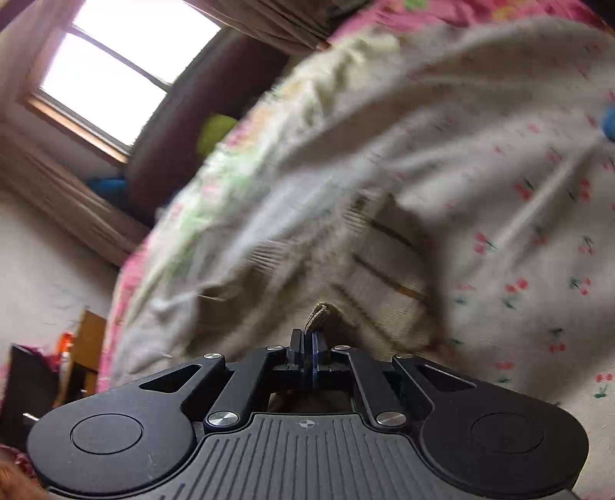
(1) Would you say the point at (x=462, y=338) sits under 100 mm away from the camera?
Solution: no
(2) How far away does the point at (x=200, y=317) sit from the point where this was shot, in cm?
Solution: 33.8 cm
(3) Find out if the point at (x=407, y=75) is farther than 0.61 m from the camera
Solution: no
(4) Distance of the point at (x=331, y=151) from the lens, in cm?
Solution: 34.3 cm
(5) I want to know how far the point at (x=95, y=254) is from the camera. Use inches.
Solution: 80.1 in
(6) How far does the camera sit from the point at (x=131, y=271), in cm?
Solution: 113.9 cm
